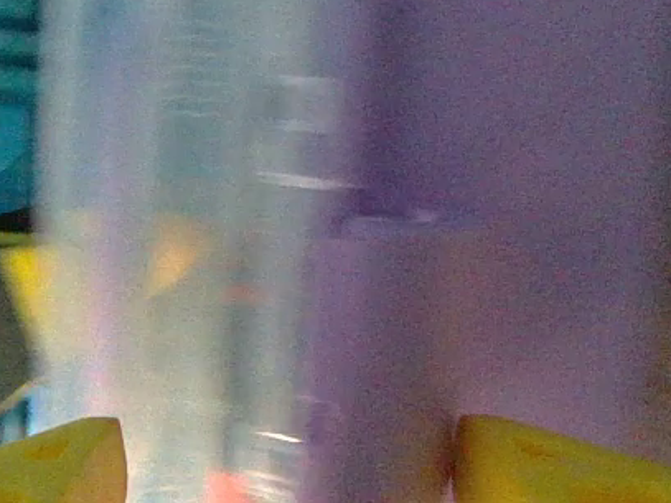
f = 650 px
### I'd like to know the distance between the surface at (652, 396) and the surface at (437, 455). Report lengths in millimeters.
109 millimeters

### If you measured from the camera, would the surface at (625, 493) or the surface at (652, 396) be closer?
the surface at (625, 493)

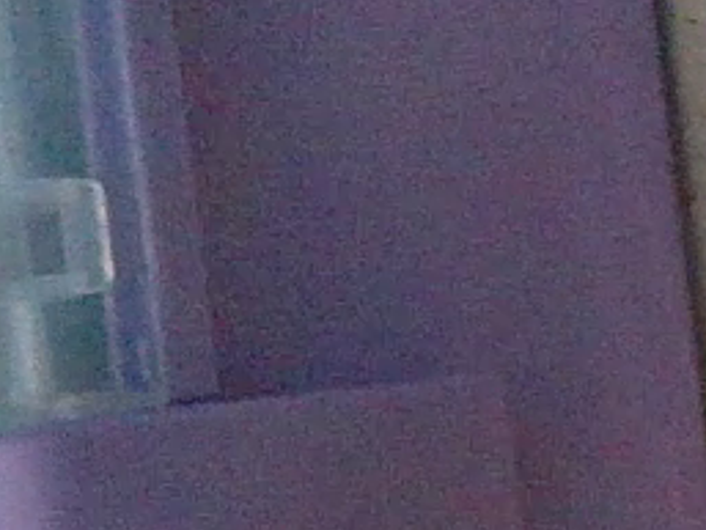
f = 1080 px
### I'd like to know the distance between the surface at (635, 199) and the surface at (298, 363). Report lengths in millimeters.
47 millimeters

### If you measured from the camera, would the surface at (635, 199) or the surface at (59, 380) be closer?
the surface at (59, 380)

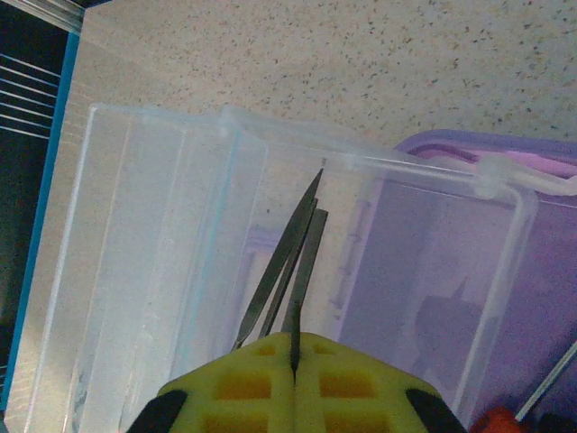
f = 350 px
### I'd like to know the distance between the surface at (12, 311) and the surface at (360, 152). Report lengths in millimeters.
761 millimeters

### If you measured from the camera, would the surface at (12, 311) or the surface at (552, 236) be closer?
the surface at (552, 236)

